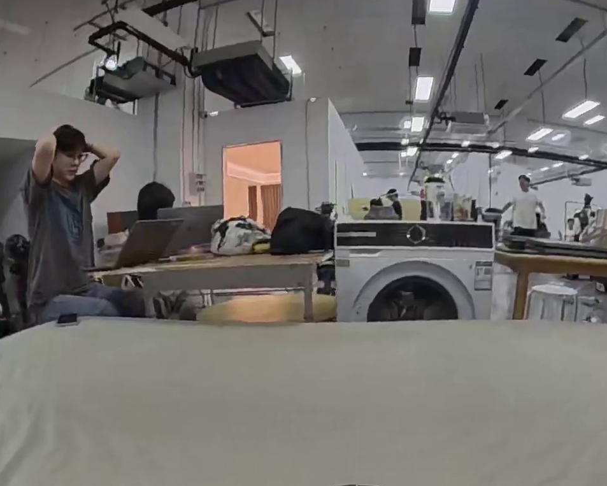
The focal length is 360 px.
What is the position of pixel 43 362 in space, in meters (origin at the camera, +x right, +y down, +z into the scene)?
(-0.650, 0.244, 0.719)

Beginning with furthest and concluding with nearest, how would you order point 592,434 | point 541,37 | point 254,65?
point 541,37, point 254,65, point 592,434

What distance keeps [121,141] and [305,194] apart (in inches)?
130.06

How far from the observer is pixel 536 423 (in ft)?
1.24

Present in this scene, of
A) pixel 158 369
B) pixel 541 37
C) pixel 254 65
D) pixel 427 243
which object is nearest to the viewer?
pixel 158 369

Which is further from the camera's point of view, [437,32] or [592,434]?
[437,32]

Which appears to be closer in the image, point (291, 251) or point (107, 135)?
point (291, 251)

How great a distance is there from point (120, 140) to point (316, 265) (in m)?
5.76

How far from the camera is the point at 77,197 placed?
1.61 m

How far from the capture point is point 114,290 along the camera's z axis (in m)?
1.53

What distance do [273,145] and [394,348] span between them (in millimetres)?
6262

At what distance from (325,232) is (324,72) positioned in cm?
788.1

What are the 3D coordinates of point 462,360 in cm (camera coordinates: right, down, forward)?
(31.7, 22.6, 64.5)

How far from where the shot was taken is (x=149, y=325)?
3.598ft

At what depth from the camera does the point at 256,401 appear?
1.713ft

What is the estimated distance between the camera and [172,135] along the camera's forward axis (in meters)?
6.08

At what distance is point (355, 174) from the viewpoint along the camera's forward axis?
26.844 ft

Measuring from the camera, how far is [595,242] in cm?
118.8

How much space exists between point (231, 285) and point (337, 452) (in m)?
1.08

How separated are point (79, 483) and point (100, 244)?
5.46 metres

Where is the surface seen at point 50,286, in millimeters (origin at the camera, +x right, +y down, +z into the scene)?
(-1157, 124, 1412)

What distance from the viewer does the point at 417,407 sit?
0.47 meters

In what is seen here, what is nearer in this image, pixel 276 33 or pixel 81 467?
pixel 81 467
